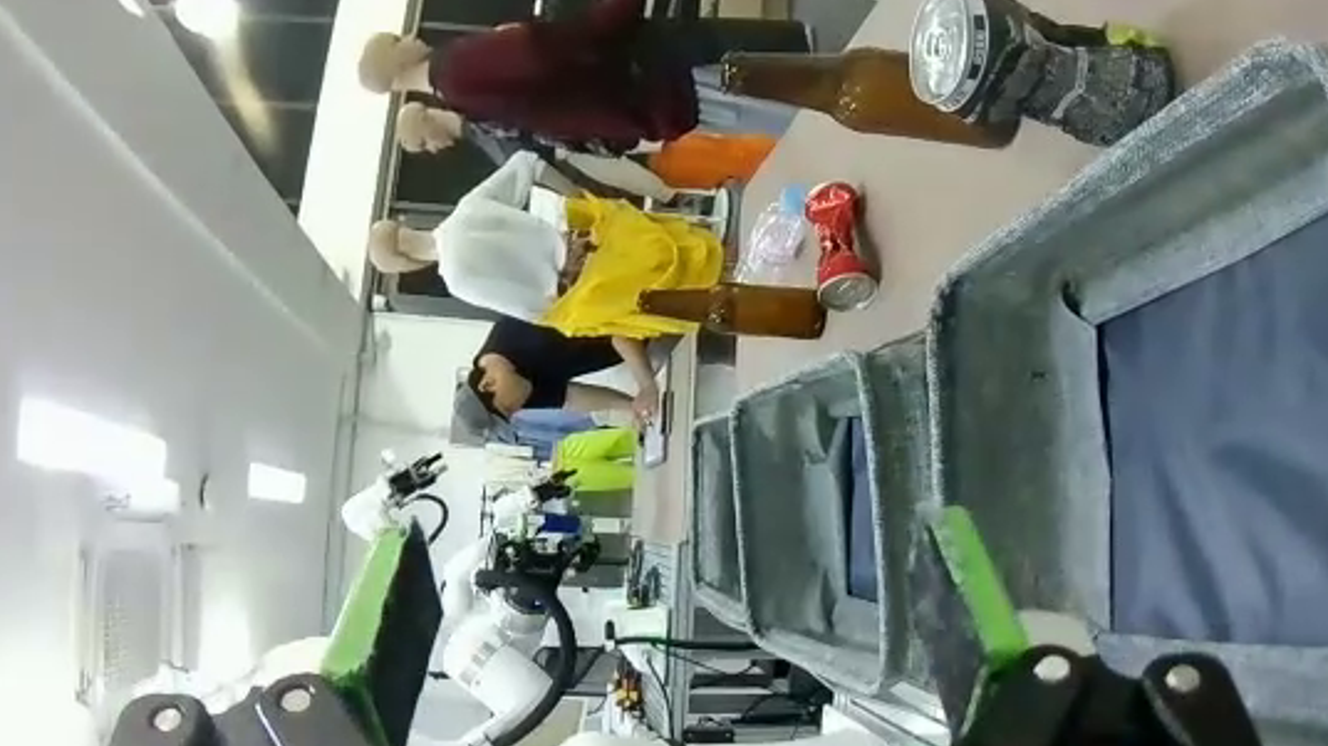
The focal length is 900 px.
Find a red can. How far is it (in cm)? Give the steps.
Pixel: (848, 281)
Endpoints: (831, 181), (851, 309)
Span in the image = sqrt((851 - 831)^2 + (309 - 181)^2) = 130 px
Physical span: about 12.1 cm
Depth = focal length * physical span / span in the image = 900 * 12.1 / 130 = 83.8 cm
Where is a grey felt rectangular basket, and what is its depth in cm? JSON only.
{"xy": [1299, 132], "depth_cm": 25.8}
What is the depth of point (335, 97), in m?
5.436
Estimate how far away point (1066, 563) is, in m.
0.422
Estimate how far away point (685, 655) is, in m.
2.213
